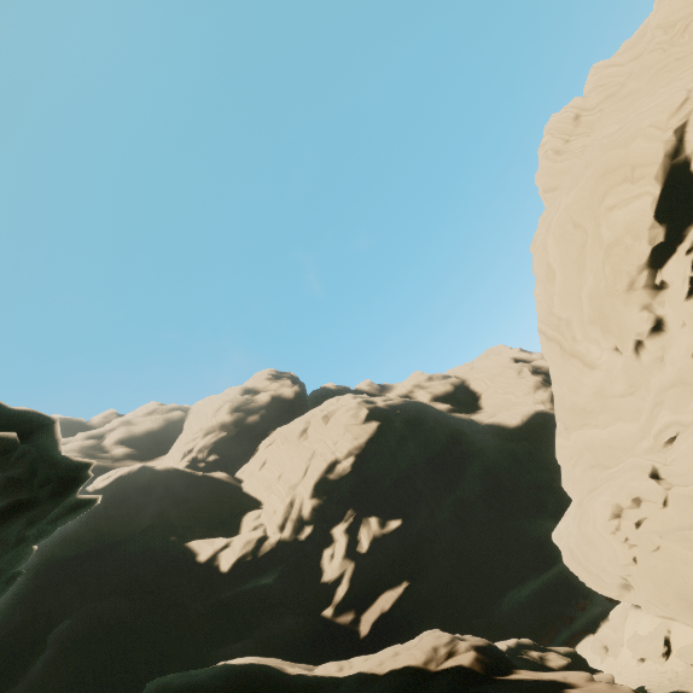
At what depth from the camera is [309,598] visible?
42.1 meters

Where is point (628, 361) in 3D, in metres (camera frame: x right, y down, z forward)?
(17.16, 0.90, 24.13)

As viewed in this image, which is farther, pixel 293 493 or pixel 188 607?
pixel 293 493

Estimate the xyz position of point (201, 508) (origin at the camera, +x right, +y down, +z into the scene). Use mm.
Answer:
(-20857, 23144, 55174)

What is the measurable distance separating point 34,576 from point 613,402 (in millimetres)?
60001

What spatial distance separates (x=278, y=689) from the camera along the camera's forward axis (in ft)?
39.1

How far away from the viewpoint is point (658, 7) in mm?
30958

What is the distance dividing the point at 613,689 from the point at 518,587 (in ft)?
135

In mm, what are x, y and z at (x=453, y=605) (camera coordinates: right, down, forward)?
(11413, 27817, 42649)

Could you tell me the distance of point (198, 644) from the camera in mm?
37369

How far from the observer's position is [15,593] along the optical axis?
41.9 metres

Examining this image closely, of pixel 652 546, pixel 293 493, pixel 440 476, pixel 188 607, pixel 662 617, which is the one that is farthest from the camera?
pixel 440 476

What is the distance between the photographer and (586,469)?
25.8m

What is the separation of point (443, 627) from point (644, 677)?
2666 centimetres

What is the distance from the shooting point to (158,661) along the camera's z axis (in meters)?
34.2

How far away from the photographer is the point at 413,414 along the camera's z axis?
203ft

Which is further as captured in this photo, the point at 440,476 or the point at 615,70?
the point at 440,476

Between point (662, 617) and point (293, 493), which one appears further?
point (293, 493)

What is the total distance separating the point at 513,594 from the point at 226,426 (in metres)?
49.2

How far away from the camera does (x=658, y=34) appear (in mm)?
30322

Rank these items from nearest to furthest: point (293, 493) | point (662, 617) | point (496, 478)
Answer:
1. point (662, 617)
2. point (293, 493)
3. point (496, 478)

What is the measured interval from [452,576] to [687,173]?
42961 millimetres

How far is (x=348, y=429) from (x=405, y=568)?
18264 mm
